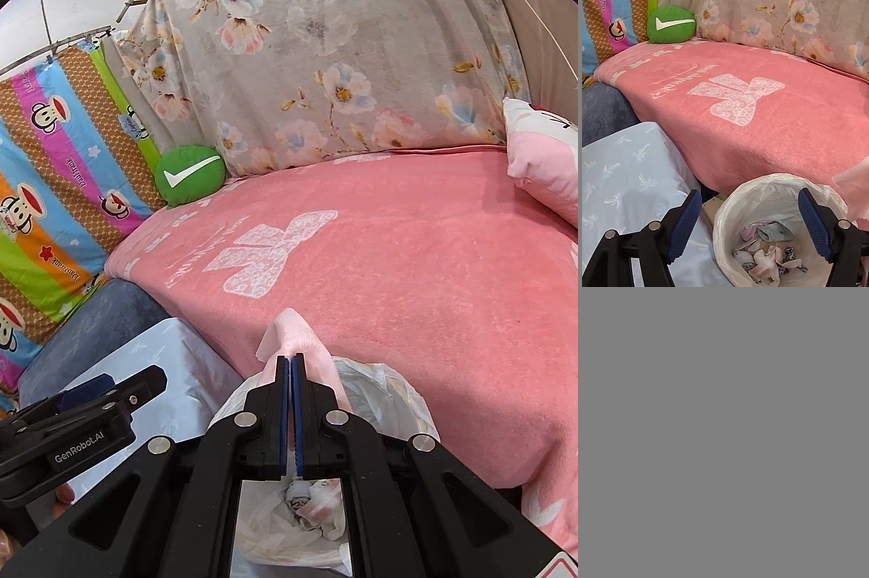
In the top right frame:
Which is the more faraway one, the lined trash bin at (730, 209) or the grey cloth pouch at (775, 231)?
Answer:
The grey cloth pouch
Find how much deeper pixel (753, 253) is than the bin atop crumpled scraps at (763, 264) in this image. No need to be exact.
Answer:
About 5 cm
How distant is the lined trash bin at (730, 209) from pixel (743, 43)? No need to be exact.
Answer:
About 94 cm
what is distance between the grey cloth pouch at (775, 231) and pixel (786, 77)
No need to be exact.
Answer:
About 51 cm
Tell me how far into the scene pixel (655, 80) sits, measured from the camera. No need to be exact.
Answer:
About 54 cm
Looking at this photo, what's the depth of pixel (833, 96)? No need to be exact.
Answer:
About 48 cm
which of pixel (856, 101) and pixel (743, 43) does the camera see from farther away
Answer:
Pixel (743, 43)
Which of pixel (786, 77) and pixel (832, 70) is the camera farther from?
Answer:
Pixel (832, 70)
